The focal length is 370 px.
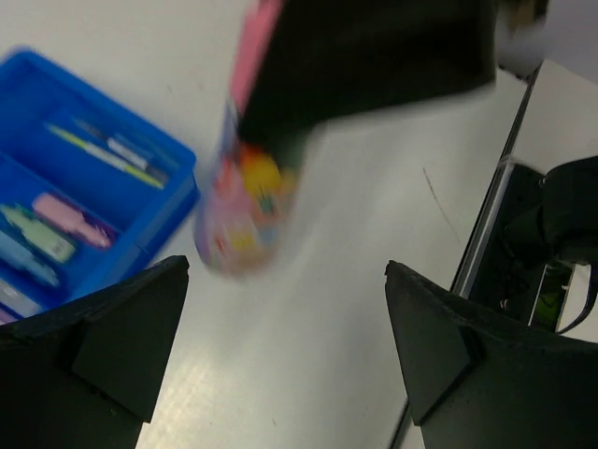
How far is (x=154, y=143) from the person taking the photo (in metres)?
0.34

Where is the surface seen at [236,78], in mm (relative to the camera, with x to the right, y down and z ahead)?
(-22, -53, 130)

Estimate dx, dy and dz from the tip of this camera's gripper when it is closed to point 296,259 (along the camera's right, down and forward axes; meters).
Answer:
(0.004, 0.017, 0.247)

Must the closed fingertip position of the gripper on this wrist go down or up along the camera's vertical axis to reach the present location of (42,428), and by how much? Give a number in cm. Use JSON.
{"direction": "down", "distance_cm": 2.3}

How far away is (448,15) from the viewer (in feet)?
0.31

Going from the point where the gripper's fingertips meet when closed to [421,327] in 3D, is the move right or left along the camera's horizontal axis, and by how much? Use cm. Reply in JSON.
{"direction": "right", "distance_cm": 4.1}

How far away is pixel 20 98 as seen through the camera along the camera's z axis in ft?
1.15

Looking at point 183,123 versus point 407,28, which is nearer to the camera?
point 407,28

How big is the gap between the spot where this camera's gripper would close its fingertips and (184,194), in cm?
23.9

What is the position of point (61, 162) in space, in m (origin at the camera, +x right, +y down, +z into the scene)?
(-0.252, -0.069, 0.385)

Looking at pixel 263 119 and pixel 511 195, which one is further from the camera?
pixel 511 195

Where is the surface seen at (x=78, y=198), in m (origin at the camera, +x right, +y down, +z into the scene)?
(-0.229, -0.030, 0.377)

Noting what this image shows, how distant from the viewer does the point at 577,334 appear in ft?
1.39

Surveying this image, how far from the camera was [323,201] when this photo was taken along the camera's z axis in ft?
1.38

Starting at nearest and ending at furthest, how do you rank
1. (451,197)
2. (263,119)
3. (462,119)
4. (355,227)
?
(263,119) < (355,227) < (451,197) < (462,119)

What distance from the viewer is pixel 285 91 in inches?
4.36

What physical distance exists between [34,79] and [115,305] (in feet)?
1.22

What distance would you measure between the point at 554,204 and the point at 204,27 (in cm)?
44.9

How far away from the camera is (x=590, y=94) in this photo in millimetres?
527

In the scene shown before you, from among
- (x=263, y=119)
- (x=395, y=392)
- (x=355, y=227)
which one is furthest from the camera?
(x=355, y=227)

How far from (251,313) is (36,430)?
0.31 meters

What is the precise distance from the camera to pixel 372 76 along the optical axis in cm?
10.7

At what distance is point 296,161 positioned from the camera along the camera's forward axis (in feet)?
0.47

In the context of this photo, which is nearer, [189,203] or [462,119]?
[189,203]

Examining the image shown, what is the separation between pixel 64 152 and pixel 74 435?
38.9 centimetres

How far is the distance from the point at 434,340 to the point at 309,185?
1.115 ft

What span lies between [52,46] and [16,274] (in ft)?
0.90
